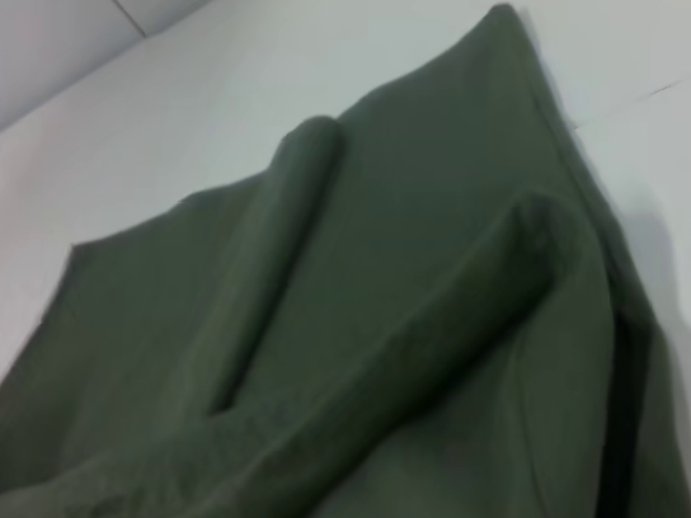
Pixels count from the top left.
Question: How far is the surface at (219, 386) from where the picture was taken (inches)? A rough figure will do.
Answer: approximately 16 inches

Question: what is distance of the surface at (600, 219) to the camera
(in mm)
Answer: approximately 327 millimetres

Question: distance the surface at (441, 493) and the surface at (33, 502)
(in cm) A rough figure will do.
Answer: approximately 24 centimetres

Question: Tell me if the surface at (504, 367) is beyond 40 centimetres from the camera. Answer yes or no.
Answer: no

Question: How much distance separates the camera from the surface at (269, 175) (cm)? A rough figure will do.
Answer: approximately 53 centimetres

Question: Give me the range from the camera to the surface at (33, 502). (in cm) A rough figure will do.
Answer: approximately 41 centimetres

